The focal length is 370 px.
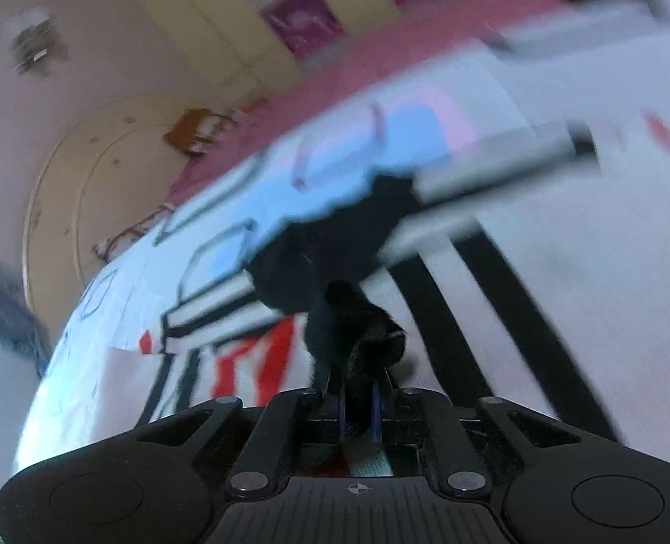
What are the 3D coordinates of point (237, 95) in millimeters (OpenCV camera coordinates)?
(-711, -1261, 2375)

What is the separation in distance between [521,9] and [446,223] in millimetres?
1270

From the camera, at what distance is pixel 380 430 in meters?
0.090

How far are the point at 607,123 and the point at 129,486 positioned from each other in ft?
0.986

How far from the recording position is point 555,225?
172mm

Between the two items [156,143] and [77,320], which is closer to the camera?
[77,320]

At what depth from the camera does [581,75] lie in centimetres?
23.4

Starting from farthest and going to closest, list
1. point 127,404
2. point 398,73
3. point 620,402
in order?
1. point 398,73
2. point 127,404
3. point 620,402

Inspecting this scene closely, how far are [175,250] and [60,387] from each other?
35.0cm

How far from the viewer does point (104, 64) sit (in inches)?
57.78

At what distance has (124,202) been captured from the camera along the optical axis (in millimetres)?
1413

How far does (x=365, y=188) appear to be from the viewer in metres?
0.293

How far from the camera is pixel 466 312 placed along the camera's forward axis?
0.176 metres

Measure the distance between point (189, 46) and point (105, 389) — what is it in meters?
2.531

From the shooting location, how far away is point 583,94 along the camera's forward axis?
22.0cm

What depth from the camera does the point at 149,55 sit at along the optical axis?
178.5 centimetres

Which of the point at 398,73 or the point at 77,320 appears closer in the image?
the point at 77,320

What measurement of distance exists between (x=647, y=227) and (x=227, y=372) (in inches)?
11.10

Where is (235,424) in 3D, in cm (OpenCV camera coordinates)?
(-2.4, 3.6, 8.2)

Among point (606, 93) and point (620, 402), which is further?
point (606, 93)

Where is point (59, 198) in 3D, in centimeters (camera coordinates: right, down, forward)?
(-108.1, -29.6, 113.0)

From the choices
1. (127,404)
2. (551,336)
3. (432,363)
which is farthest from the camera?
(127,404)

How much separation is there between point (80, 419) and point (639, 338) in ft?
1.870
